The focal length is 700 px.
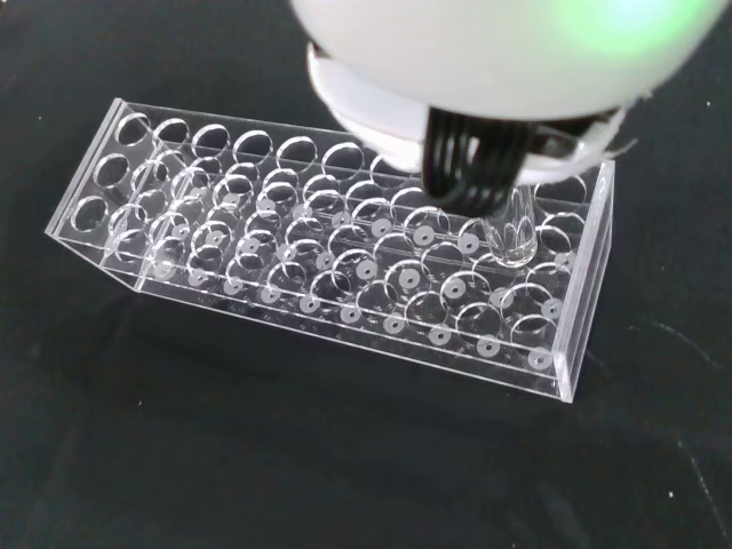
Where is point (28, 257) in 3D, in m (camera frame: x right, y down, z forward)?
(-0.210, -0.011, 0.434)

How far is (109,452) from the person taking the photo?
0.364m

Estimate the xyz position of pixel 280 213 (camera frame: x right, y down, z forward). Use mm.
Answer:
(-45, -31, 351)

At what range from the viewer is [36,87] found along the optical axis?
0.497 meters

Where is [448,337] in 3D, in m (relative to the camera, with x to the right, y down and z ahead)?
(0.038, 0.030, 0.332)

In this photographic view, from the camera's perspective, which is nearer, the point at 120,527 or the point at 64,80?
the point at 120,527

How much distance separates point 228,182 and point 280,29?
152 mm

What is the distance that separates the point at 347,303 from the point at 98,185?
0.135m

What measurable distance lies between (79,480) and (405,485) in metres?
0.172

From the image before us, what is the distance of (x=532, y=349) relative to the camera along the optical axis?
0.304 metres

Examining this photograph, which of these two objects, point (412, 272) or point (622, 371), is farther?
point (412, 272)

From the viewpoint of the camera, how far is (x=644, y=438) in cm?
29.3

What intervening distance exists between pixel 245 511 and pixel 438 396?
0.106 meters

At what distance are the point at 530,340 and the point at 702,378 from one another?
71 mm

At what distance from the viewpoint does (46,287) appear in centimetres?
42.0

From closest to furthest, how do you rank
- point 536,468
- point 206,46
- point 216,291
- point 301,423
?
point 536,468
point 301,423
point 216,291
point 206,46

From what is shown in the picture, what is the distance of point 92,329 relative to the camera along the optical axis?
0.398 metres

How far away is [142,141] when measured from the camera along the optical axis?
35.1cm

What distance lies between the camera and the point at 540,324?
1.034 feet

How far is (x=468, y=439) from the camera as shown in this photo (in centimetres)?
31.3

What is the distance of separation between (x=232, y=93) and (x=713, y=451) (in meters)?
0.330

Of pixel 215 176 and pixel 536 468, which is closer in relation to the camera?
pixel 536 468

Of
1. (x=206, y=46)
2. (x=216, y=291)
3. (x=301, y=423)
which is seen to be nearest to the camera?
(x=301, y=423)
